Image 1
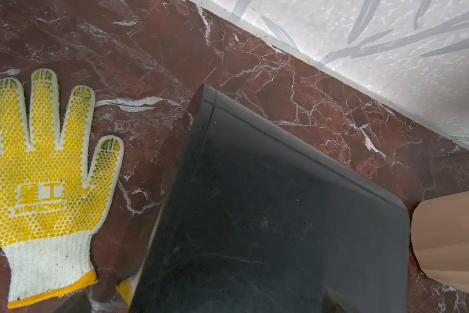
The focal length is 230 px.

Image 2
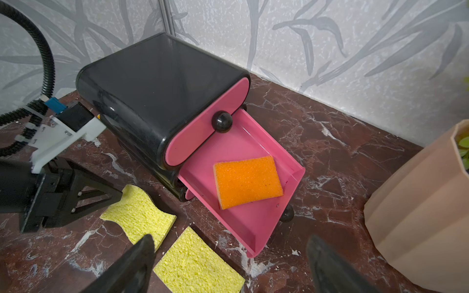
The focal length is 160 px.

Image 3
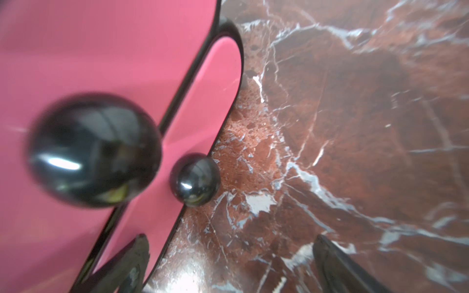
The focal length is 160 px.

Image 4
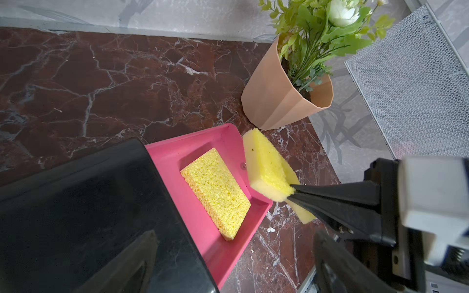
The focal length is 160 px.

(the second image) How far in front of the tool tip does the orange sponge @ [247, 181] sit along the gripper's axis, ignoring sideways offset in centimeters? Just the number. 17
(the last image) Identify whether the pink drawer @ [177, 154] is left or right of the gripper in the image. left
